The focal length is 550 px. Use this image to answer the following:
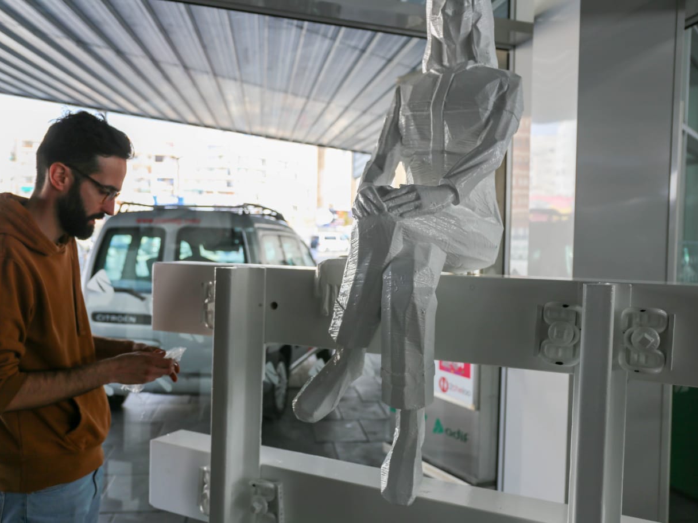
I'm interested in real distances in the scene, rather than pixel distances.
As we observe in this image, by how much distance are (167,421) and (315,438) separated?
877 mm

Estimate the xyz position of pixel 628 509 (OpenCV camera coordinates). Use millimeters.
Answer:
(1200, 1067, 2374)

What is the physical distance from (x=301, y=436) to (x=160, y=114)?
76.7 inches

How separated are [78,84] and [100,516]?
6.60 feet

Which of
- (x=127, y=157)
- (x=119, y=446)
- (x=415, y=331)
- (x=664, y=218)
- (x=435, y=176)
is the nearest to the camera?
(x=415, y=331)

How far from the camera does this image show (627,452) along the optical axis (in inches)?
92.6

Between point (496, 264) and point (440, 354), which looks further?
point (496, 264)

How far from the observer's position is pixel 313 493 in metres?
1.36

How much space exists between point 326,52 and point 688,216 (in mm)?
1977

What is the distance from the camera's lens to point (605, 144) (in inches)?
89.8

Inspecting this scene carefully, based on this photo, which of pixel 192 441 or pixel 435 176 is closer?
pixel 435 176

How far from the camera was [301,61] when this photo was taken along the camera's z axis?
2851 millimetres

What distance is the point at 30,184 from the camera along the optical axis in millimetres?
2417

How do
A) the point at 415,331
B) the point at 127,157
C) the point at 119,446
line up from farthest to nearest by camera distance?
the point at 119,446
the point at 127,157
the point at 415,331

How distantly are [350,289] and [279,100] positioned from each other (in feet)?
7.03

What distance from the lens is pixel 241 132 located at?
287 centimetres

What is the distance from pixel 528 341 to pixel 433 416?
2.32 m

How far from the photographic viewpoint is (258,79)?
9.50ft

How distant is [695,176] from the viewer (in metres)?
2.74

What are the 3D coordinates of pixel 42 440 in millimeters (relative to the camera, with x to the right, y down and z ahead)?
(-721, 422, 1282)

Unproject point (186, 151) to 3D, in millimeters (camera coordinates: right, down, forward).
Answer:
(-806, -549, 2717)

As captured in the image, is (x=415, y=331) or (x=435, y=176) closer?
(x=415, y=331)

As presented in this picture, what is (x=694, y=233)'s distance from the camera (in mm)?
2721
